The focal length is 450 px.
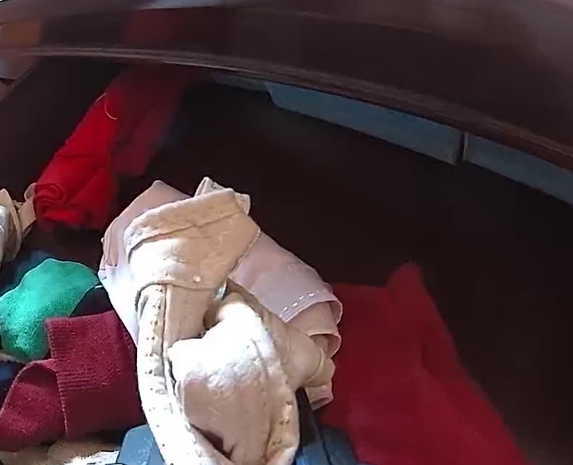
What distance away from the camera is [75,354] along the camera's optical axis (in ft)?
0.59

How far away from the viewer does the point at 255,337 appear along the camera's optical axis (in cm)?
9.4

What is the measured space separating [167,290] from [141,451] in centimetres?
3.7

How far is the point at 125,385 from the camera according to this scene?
18.4 cm

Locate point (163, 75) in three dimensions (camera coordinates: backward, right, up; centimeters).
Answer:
(-31.5, -9.1, 12.2)

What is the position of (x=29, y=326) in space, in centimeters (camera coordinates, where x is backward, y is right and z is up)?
(-20.1, -13.4, -4.8)

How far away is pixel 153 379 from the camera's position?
0.09 m

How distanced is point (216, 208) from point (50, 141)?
29.0 centimetres

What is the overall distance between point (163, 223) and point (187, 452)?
5.5cm

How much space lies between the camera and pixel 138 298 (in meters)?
0.10

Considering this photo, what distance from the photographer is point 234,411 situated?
0.08 meters

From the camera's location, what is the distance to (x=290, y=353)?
10.6 centimetres

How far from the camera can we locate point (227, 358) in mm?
87

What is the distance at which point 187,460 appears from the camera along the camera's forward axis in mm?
75

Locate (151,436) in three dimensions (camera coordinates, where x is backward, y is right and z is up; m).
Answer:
(-0.086, -0.029, -0.045)
